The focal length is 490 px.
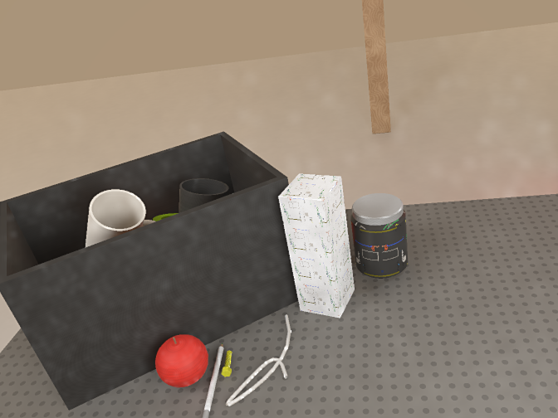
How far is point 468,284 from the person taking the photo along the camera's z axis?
75.9cm

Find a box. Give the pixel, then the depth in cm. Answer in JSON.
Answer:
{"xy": [318, 243], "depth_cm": 68.7}

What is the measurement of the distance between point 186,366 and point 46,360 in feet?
0.576

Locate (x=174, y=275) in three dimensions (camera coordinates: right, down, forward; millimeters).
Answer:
(-142, 91, 679)

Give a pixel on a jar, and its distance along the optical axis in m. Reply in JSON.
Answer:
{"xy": [379, 235], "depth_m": 0.760}

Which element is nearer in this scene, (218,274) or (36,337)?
(36,337)

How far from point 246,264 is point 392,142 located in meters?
2.242

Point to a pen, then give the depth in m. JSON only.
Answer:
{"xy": [212, 382], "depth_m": 0.672}

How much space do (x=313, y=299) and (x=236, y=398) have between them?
0.612ft

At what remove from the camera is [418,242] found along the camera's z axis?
2.884ft

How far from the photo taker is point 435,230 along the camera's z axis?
90.4 centimetres

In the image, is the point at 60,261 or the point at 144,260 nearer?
the point at 60,261

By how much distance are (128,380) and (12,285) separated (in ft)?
0.721

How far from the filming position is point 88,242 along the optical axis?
0.718m

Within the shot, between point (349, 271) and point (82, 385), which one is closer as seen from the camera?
point (82, 385)

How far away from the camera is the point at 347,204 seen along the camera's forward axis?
2272 mm

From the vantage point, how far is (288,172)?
268.3cm

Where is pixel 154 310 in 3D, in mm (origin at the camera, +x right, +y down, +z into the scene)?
(-171, 140, 686)

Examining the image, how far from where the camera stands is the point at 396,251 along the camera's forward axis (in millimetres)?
781

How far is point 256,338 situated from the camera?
2.430 ft
